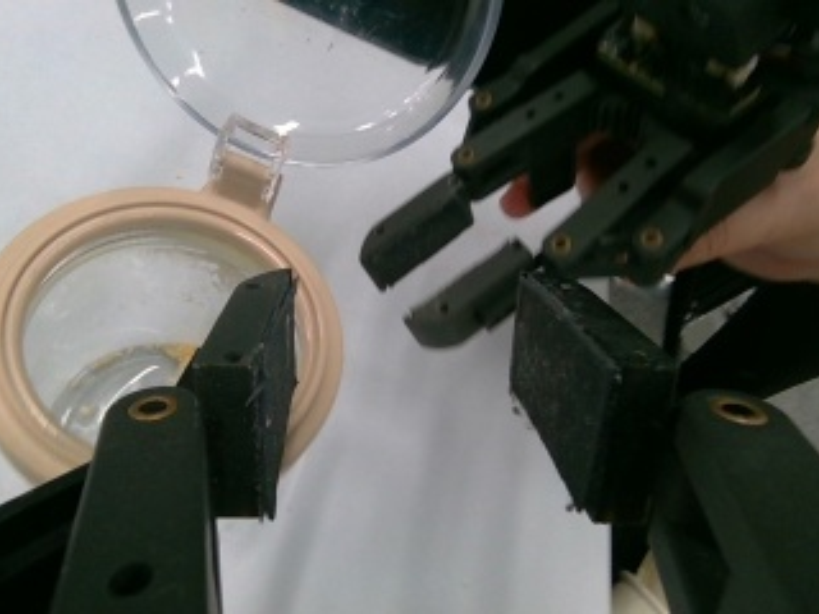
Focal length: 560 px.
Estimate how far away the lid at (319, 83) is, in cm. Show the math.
Physical size ≈ 6.9 cm
Opposite edges: (165, 83), (469, 83)
Size in pixels = 469 - 165 = 304 px
Distance = focal length · physical size / size in pixels = 560 · 6.9 / 304 = 12.7 cm
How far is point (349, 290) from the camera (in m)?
0.260
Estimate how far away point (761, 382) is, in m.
0.415
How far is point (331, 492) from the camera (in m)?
0.213
